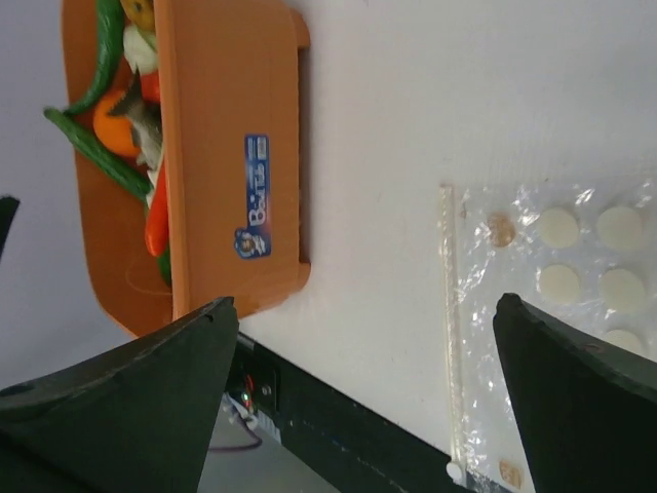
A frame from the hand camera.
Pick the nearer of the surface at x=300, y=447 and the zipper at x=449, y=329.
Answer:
the zipper at x=449, y=329
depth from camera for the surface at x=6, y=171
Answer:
70 centimeters
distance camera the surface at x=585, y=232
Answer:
29 centimeters
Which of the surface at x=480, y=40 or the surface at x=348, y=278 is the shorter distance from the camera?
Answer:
the surface at x=480, y=40
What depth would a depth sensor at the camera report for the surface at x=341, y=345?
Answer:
50 centimeters
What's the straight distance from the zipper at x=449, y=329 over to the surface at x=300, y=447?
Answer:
31 centimeters
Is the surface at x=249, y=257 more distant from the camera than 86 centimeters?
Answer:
no
